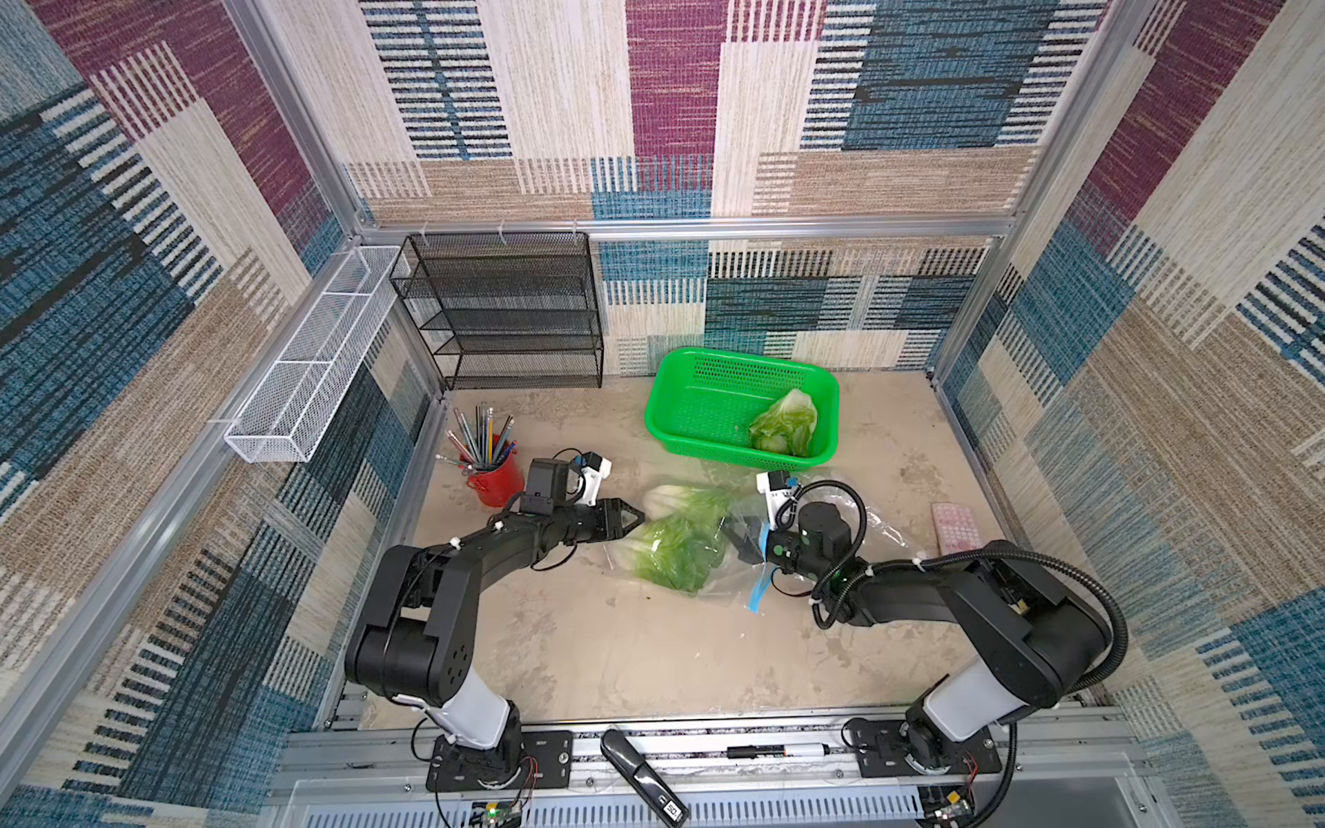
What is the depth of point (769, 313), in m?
1.143
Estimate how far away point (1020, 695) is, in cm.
47.7
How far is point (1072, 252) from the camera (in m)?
0.846
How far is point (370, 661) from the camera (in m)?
0.458
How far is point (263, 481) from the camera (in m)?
0.731
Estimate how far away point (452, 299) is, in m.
1.089
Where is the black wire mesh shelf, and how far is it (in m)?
(495, 309), 1.108 m
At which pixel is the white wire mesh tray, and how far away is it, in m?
(290, 411), 0.721 m
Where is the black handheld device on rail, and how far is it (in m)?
(615, 742), 0.707 m
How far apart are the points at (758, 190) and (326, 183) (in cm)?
72.2
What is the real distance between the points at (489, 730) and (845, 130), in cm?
100.0
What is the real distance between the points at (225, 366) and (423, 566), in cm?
42.5
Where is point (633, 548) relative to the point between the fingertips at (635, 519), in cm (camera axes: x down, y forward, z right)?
3.8, -5.4, 0.0
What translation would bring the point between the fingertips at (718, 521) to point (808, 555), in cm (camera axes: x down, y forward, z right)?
2.2, -14.5, 11.3
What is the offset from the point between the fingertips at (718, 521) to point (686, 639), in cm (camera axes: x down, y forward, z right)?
18.5, -3.4, -5.4
